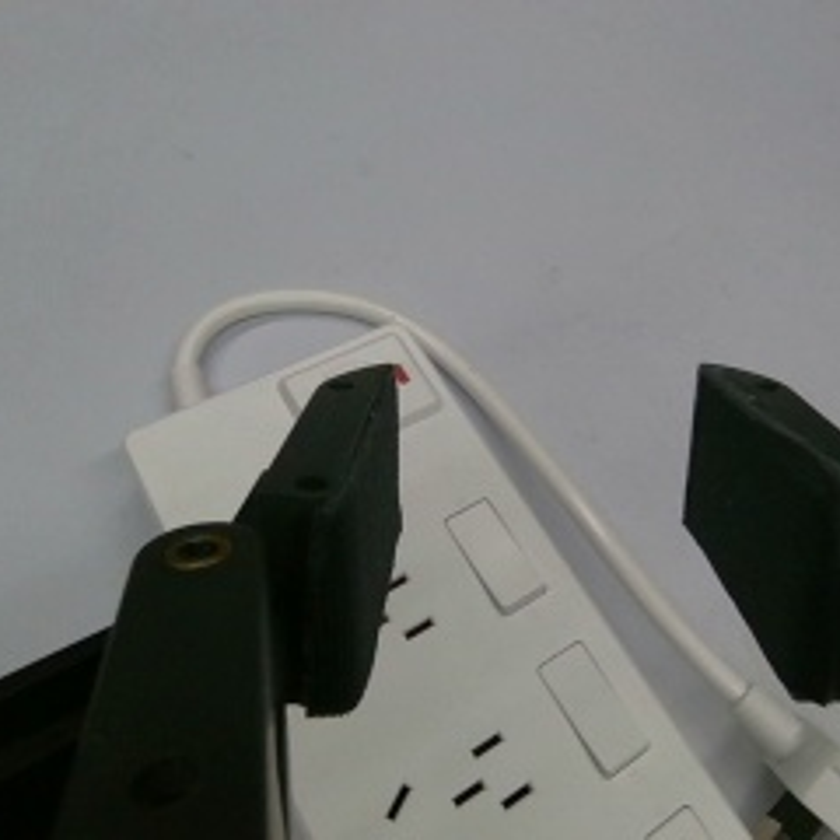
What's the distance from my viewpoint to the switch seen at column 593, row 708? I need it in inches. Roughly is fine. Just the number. 7
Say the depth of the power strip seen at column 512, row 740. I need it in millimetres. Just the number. 176
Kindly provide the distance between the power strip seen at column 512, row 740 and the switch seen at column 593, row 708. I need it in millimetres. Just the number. 21
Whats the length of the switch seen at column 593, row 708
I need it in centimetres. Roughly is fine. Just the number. 3
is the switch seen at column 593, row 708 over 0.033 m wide No.
